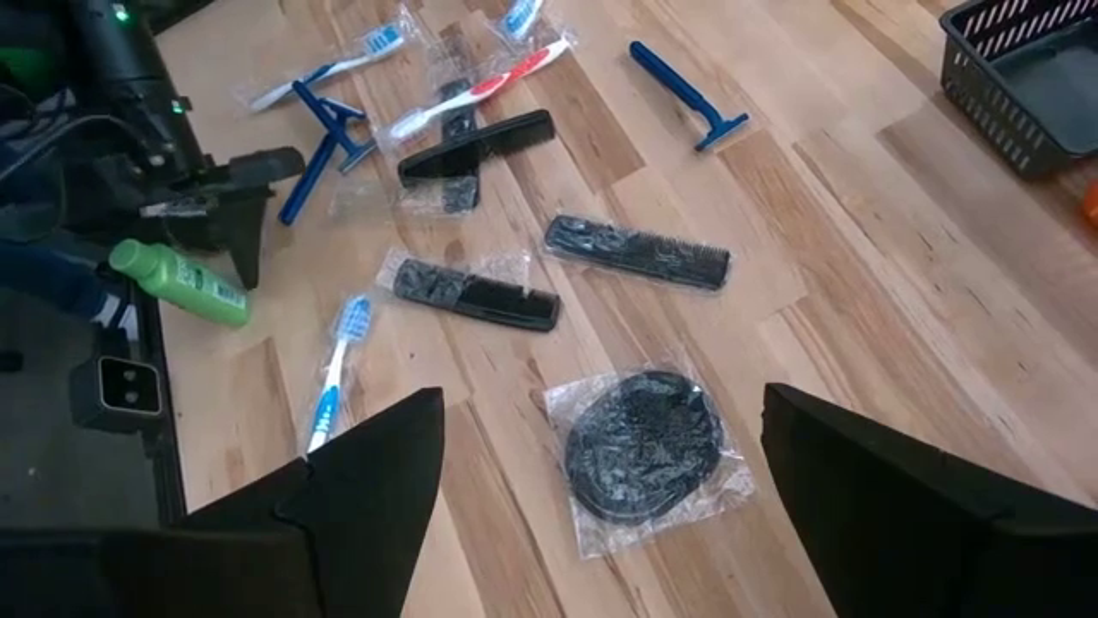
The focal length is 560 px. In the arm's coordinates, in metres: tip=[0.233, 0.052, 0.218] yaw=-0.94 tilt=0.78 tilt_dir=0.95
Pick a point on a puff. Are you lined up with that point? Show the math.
Puff: pixel (644, 438)
Going straight down, the gripper lands at: (695, 481)
Error right in the picture ≈ -0.028 m
Error up in the picture ≈ 0.025 m
Picture right, in the arm's axes = (cos(yaw), sin(yaw)) = (cos(-0.94), sin(-0.94)) = (0.590, -0.808)
Picture up, in the arm's axes = (-sin(yaw), cos(yaw)) = (0.808, 0.590)
Move = error right × picture right + error up × picture up = -0.028 × (0.590, -0.808) + 0.025 × (0.808, 0.590) = (0.004, 0.037) m
Target = tip + move = (0.233, 0.052) + (0.004, 0.037) = (0.237, 0.089) m
Distance to move = √(0.004² + 0.037²) = 0.037 m
Lined up (within 0.02 m)? 0.037 ≥ 0.02, so no
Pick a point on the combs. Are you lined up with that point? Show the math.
Combs: pixel (639, 251)
Going straight down, the gripper lands at: (695, 481)
Error right in the picture ≈ -0.025 m
Error up in the picture ≈ 0.148 m
Picture right, in the arm's axes = (cos(yaw), sin(yaw)) = (cos(-0.94), sin(-0.94)) = (0.590, -0.808)
Picture up, in the arm's axes = (-sin(yaw), cos(yaw)) = (0.808, 0.590)
Move = error right × picture right + error up × picture up = -0.025 × (0.590, -0.808) + 0.148 × (0.808, 0.590) = (0.105, 0.108) m
Target = tip + move = (0.233, 0.052) + (0.105, 0.108) = (0.338, 0.160) m
Distance to move = √(0.105² + 0.108²) = 0.151 m
Lined up (within 0.02 m)? 0.151 ≥ 0.02, so no
